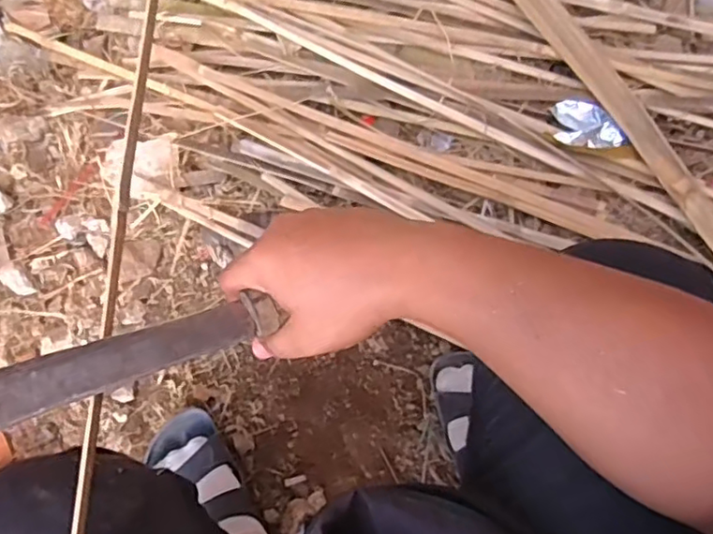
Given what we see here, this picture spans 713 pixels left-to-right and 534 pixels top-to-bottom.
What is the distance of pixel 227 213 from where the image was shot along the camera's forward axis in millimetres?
853

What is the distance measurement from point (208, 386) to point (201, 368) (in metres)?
0.025

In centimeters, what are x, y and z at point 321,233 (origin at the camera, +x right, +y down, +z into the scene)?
(-2.0, -1.9, 34.9)

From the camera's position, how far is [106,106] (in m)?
0.879

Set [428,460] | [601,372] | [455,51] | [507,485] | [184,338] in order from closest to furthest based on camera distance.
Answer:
[601,372] → [184,338] → [507,485] → [428,460] → [455,51]

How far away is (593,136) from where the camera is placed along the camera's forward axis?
818 mm

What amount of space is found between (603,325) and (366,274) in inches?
4.85

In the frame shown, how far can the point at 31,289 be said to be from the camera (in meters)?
0.821

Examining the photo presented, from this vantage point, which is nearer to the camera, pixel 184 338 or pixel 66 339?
pixel 184 338

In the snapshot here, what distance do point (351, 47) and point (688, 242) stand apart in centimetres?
51.4

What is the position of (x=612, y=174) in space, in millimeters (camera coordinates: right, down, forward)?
(344, -125, 828)

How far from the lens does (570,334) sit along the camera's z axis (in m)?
0.308

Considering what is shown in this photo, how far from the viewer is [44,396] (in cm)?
32.1

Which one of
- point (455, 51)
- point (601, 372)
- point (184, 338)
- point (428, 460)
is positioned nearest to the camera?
point (601, 372)

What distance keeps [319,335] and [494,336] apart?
0.100 metres

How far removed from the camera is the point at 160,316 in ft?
2.737

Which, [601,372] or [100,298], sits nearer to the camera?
[601,372]

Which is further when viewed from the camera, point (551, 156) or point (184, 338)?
point (551, 156)

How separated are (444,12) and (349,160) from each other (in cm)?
26.7

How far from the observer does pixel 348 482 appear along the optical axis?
766 mm

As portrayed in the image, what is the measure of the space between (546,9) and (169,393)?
0.721 metres

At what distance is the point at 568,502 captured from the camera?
37.6 cm

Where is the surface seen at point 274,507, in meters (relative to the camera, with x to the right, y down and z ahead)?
(-0.101, 0.295, 0.759)
